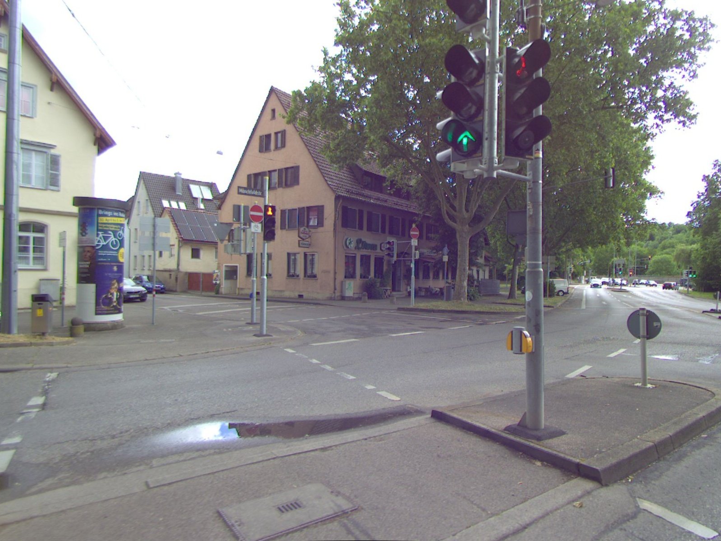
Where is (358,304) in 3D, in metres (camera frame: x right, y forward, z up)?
(-0.12, 23.40, -1.72)

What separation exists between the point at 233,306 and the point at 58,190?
33.6 ft

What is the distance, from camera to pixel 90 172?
22682 mm

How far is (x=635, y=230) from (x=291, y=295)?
122 ft

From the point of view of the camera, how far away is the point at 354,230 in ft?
98.3

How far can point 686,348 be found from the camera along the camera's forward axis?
10398 millimetres

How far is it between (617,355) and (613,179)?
69.2 feet

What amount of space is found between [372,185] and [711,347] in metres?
25.9

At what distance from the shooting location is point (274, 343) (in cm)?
994

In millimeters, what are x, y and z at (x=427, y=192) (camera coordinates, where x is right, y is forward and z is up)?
(4854, 32301, 5419)

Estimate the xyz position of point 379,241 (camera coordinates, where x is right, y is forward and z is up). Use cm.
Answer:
(136, 3202, 201)

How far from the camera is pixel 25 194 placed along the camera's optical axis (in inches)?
819

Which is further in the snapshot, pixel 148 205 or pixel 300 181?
pixel 148 205

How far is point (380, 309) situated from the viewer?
20.7 metres

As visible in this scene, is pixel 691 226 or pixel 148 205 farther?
pixel 691 226

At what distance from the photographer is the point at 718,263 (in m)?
61.1

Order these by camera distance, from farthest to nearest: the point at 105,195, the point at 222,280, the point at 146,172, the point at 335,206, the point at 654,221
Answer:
the point at 146,172
the point at 654,221
the point at 222,280
the point at 335,206
the point at 105,195

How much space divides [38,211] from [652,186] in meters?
50.1

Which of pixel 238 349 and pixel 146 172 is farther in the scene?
pixel 146 172

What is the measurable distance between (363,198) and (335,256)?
15.0ft

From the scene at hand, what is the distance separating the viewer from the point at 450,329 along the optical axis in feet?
44.1

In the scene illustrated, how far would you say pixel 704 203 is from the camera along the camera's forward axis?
67.2m

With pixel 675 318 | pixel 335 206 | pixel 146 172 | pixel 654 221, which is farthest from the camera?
pixel 146 172
